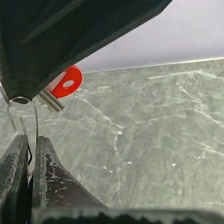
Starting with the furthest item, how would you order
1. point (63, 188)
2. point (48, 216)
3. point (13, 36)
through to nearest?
point (13, 36) > point (63, 188) > point (48, 216)

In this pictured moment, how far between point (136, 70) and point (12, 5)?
0.626 meters

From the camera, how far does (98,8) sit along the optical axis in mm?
121

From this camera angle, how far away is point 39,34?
120 mm

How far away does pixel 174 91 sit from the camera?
62.6 centimetres

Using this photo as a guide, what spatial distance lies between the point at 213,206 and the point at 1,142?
442 mm

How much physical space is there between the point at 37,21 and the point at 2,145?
60.4 cm

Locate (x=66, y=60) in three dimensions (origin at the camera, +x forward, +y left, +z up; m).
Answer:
(0.134, 0.019, 0.021)

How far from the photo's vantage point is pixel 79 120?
0.654 metres

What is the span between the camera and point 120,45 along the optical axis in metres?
0.778

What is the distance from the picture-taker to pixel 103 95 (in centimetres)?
69.2

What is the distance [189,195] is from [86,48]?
0.364m

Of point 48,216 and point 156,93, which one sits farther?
point 156,93

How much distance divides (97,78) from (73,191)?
67.4 cm

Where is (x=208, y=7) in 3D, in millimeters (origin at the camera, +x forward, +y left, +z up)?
(657, -176, 197)

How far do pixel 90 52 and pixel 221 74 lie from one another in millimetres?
529

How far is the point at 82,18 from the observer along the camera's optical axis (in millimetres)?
123

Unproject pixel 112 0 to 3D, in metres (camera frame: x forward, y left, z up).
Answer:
(0.118, 0.000, 0.040)

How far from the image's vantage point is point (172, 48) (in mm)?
743

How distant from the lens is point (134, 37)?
2.466 feet

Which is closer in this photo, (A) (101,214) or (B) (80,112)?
(A) (101,214)

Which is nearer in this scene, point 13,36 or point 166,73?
point 13,36

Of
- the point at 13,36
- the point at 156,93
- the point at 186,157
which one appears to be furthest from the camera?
the point at 156,93
